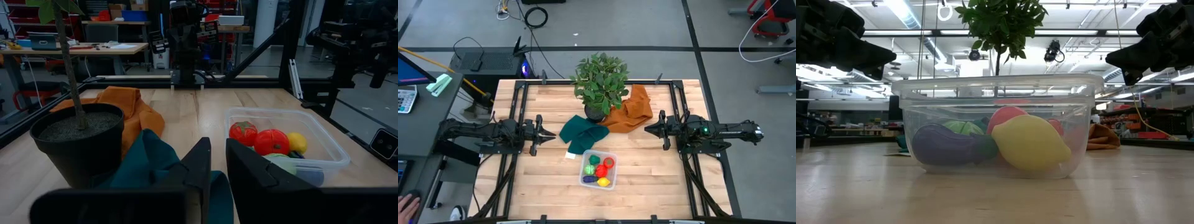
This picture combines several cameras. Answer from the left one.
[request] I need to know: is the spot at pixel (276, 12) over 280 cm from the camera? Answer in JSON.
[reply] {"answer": true}
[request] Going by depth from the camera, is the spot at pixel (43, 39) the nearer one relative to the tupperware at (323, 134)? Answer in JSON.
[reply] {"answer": false}
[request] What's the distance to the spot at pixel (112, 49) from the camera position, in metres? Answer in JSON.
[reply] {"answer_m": 2.249}
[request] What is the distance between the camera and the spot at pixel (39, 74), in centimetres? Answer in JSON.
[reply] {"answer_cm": 336.5}
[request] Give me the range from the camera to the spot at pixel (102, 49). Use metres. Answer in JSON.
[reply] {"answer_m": 2.235}
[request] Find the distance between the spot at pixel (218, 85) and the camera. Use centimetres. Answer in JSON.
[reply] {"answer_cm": 75.5}
